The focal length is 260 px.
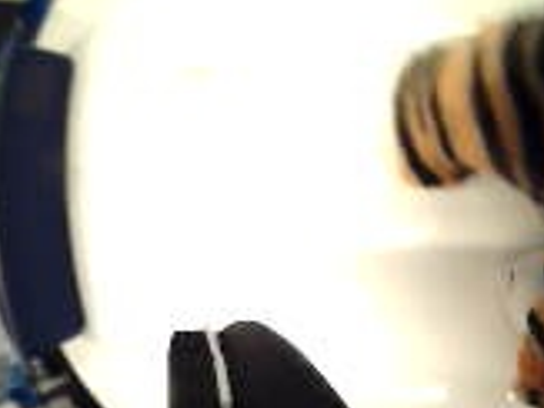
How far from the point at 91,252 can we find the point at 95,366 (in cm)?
19.1

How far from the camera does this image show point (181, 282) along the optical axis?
0.611ft

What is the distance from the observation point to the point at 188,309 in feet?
0.608

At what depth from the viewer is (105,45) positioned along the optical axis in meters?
0.225

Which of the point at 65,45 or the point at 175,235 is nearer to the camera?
the point at 175,235

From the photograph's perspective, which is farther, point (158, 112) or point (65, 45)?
point (65, 45)

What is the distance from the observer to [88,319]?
10.37 inches

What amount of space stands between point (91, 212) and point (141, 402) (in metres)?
0.238

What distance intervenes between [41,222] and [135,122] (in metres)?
0.167

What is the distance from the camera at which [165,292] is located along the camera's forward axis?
0.641ft

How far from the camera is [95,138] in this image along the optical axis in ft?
0.758

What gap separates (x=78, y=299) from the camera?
26.2 cm

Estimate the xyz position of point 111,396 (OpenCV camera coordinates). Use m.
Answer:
(-0.229, 0.275, 0.265)

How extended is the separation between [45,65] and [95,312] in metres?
0.307

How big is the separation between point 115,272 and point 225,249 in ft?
0.469

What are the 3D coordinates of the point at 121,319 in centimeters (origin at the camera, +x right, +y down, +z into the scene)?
(-15.8, 12.0, 22.7)

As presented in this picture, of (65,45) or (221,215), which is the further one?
(65,45)

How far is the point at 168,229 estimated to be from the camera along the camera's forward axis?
0.623ft

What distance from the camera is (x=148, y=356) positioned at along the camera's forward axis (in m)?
0.213

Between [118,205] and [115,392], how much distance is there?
275 mm

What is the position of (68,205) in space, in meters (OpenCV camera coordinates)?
(-0.249, -0.005, 0.262)
